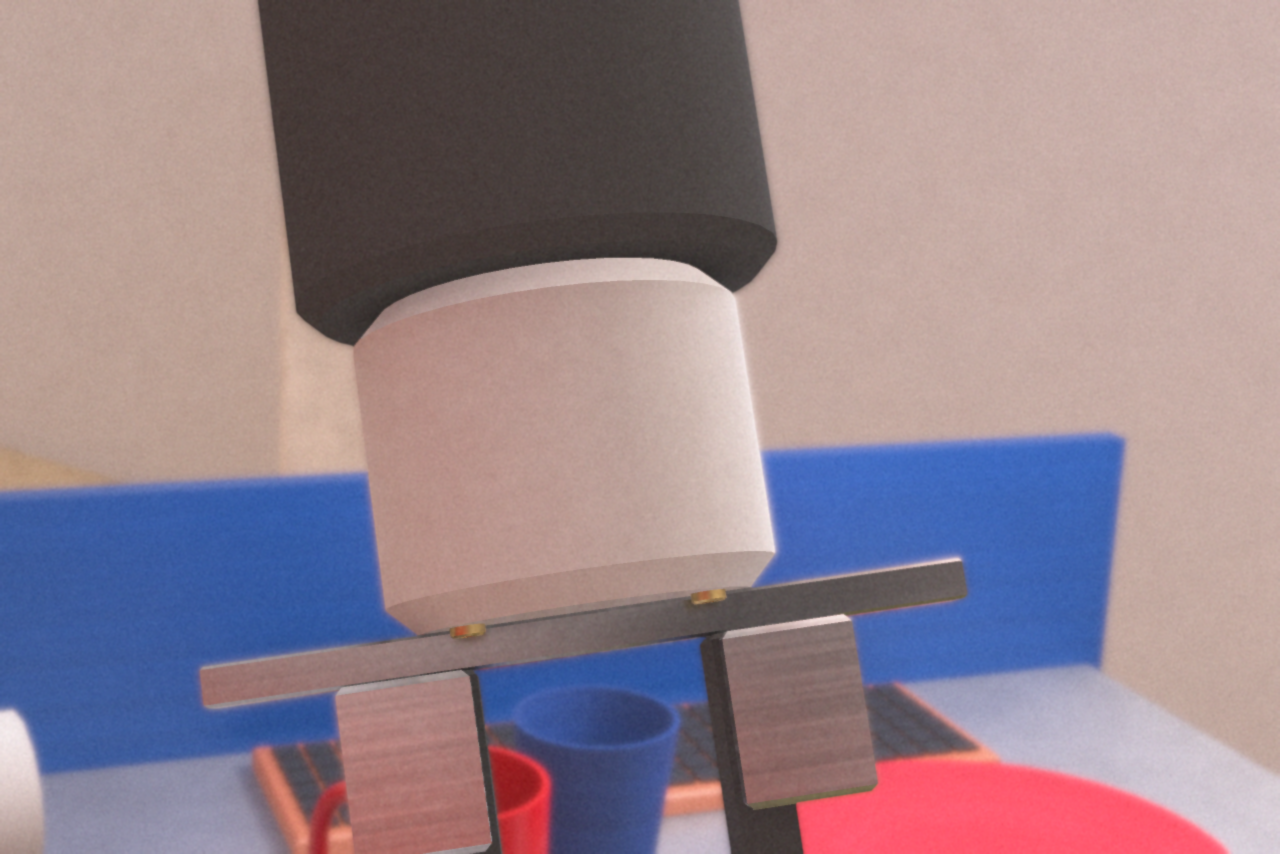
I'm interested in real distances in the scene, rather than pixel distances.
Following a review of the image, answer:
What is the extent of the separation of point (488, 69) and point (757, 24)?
3124 mm

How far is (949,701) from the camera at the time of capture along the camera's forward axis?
1.305 m

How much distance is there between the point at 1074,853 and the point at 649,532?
88.5 centimetres

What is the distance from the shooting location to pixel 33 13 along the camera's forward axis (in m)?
4.404

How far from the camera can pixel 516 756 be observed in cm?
89.5

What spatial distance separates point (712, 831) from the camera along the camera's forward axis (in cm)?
109.1

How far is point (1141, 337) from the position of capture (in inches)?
117.92

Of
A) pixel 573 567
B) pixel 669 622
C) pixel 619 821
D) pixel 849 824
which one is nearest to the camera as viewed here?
pixel 573 567

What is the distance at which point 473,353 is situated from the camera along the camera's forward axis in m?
0.258

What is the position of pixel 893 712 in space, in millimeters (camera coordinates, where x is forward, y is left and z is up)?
(1235, -162, -183)

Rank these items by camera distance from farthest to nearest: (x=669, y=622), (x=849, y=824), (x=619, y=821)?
(x=849, y=824), (x=619, y=821), (x=669, y=622)

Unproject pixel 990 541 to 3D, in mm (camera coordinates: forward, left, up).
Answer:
(1333, -242, -79)

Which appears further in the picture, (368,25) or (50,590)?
(50,590)

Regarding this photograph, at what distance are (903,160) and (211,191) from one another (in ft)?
5.489

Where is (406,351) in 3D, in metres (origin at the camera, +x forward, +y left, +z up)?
(0.263, 0.032, 0.010)

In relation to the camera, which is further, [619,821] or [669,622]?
[619,821]

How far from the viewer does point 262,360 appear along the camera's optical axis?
415.1 cm

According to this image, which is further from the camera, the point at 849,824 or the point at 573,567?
the point at 849,824

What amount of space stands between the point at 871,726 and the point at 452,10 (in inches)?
39.36

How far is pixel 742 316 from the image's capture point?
11.213ft

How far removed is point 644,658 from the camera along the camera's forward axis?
1253 millimetres

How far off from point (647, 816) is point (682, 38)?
0.728 metres

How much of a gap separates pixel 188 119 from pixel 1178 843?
3.462m
